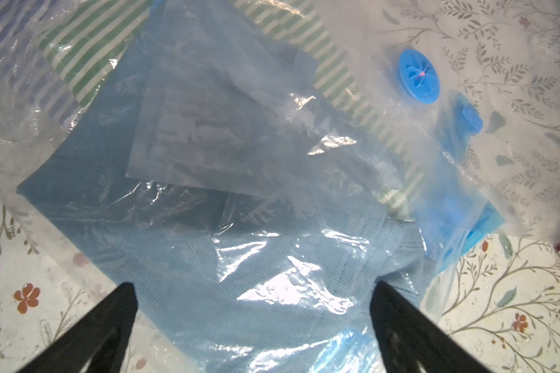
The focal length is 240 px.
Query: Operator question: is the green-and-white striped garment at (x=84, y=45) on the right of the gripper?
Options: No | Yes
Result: No
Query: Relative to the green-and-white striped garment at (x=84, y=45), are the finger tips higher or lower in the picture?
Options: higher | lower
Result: lower
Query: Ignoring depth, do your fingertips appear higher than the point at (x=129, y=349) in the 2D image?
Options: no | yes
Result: yes
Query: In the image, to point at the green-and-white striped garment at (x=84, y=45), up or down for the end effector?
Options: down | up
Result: up
